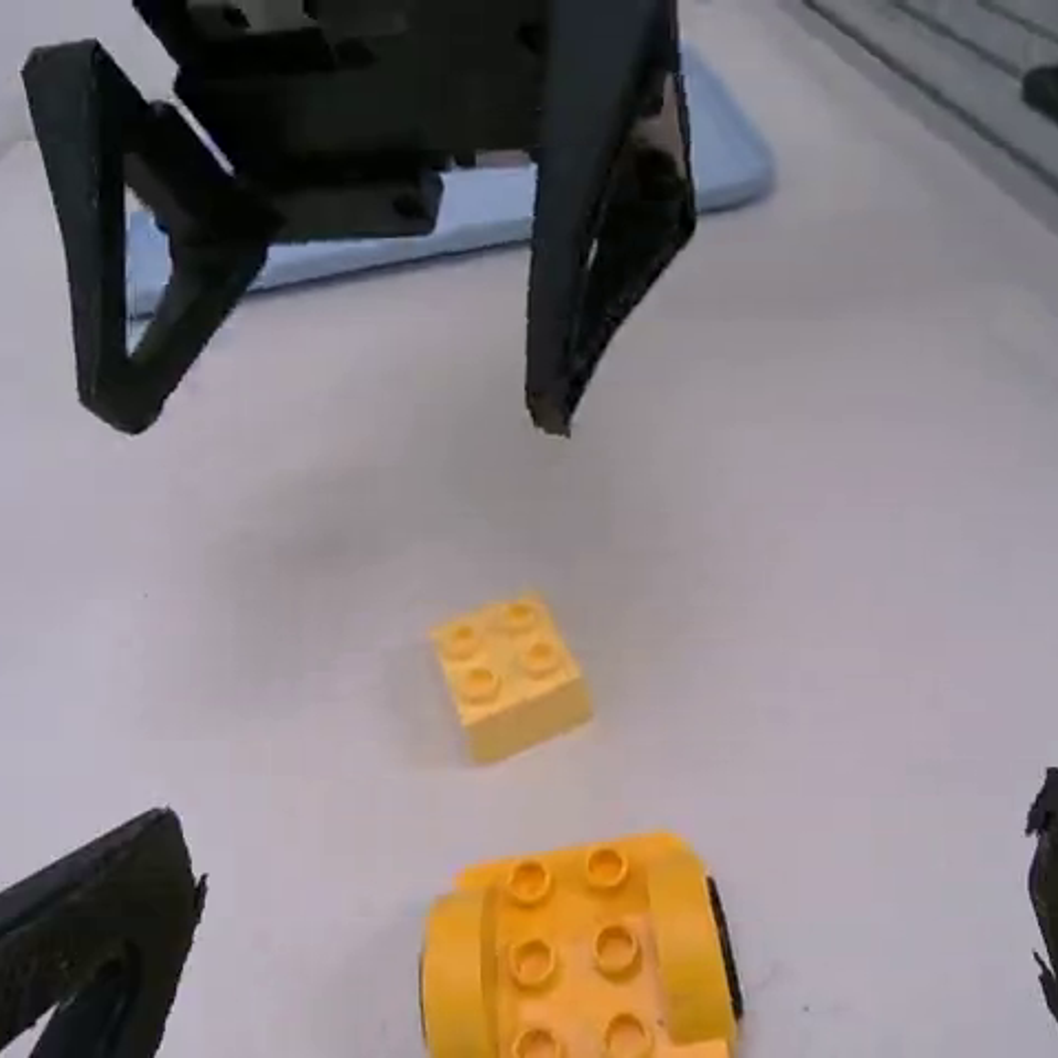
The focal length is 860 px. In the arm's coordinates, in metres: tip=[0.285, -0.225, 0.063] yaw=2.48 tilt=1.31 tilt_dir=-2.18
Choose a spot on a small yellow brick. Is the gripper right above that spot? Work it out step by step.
Small yellow brick: pixel (510, 682)
Spot straight below the gripper: below the image
Error right in the image ≈ -0.040 m
Error up in the image ≈ 0.090 m
Image right, in the arm's axes = (cos(yaw), sin(yaw)) = (cos(2.48), sin(2.48)) = (-0.789, 0.614)
Image up, in the arm's axes = (-sin(yaw), cos(yaw)) = (-0.614, -0.789)
Move = error right × image right + error up × image up = -0.040 × (-0.789, 0.614) + 0.090 × (-0.614, -0.789) = (-0.024, -0.096) m
Goal = tip + move = (0.285, -0.225) + (-0.024, -0.096) = (0.261, -0.321) m
Length of the move = √((-0.024)² + (-0.096)²) = 0.099 m
Lined up (within 0.02 m)? 0.099 ≥ 0.02, so no
